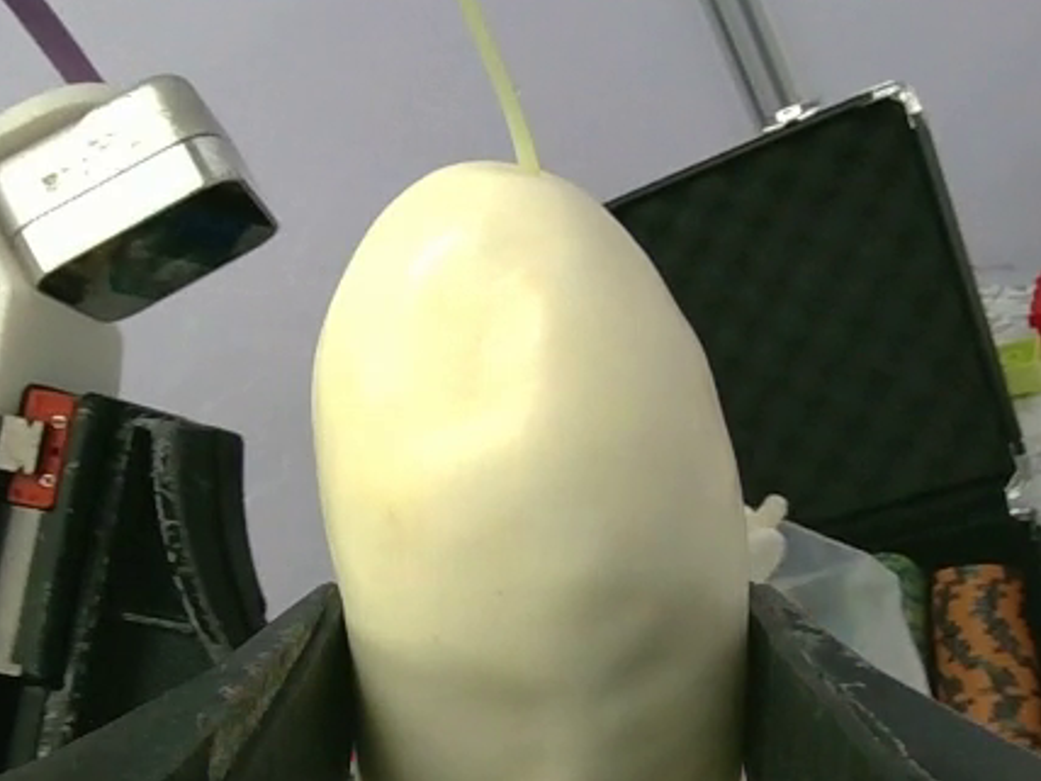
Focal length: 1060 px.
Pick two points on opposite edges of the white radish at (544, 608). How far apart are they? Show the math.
Actual size ~ 4.6 cm
Endpoints: (349, 630), (746, 586)
Size in the image = sqrt((746 - 349)**2 + (630 - 586)**2) = 399 px
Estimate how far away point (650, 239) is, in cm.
57.2
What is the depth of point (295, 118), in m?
0.672
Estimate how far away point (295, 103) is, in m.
0.670
